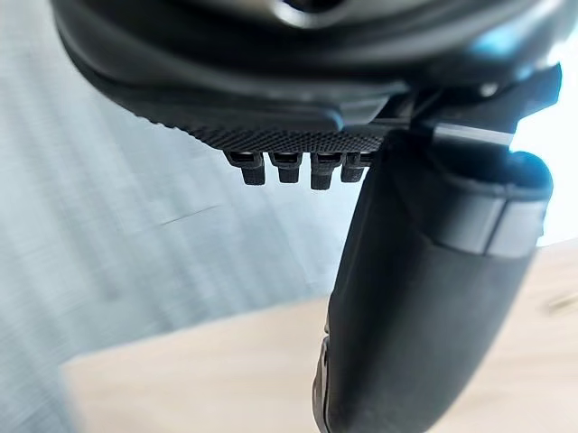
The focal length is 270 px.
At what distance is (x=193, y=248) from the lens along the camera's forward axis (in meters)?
0.811

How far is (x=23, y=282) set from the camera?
0.491 metres

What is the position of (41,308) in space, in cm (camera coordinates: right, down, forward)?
(-48.9, 14.9, 50.1)

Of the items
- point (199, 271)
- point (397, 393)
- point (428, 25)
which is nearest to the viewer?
point (428, 25)

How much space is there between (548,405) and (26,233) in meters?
0.766

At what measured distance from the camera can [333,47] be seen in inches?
1.59

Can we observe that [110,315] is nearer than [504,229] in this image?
No

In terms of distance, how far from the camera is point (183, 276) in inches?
29.79

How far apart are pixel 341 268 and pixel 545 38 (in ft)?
0.178

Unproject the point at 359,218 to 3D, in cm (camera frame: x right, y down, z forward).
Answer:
(1.3, -0.2, 6.0)

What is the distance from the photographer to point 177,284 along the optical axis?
73.3cm

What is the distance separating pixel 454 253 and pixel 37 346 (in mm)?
697

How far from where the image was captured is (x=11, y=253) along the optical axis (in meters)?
0.490

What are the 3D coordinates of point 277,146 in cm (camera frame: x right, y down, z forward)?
(-0.7, -2.5, 8.0)

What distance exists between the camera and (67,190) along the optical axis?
0.597 metres

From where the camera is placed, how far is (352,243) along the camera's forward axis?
62mm

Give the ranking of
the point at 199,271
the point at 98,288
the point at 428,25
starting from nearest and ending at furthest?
the point at 428,25
the point at 98,288
the point at 199,271

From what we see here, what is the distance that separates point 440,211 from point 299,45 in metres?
0.034

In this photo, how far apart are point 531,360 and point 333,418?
0.114m

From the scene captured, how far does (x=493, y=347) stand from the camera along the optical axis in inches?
5.38

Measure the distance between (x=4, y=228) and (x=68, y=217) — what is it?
4.18 inches

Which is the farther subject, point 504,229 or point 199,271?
point 199,271
